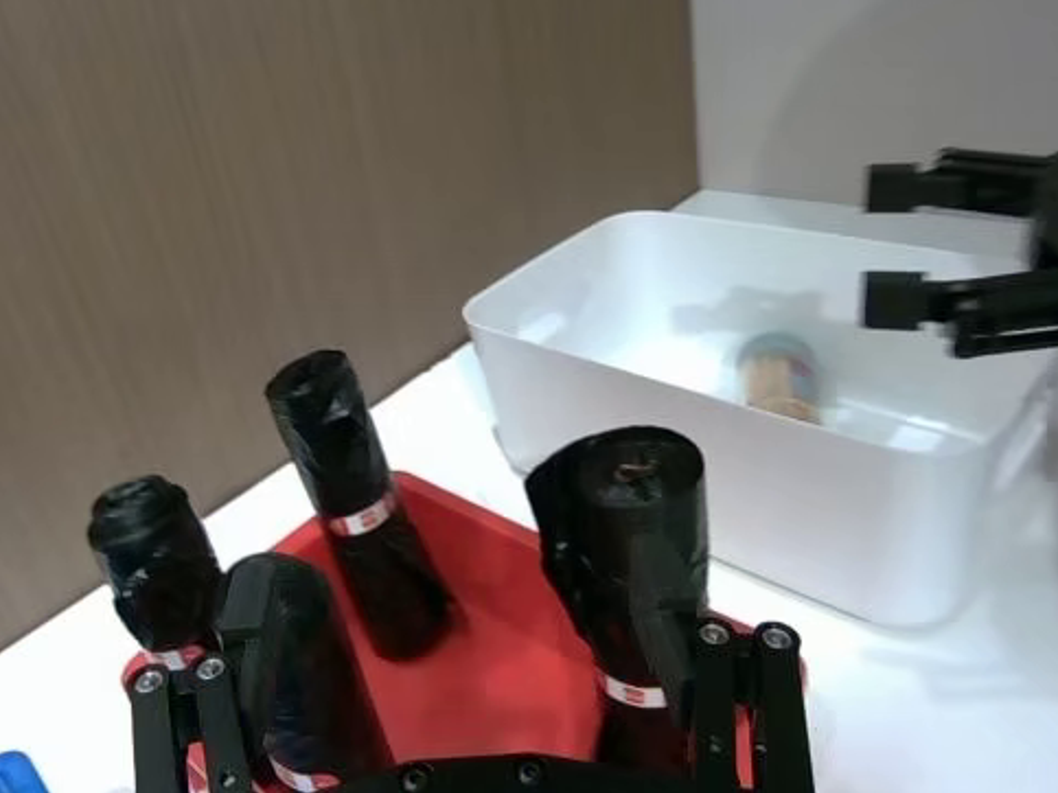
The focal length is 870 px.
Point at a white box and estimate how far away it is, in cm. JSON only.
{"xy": [623, 327], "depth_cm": 65.6}
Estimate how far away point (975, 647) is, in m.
0.397
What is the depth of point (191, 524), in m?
0.349
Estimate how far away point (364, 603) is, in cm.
42.6
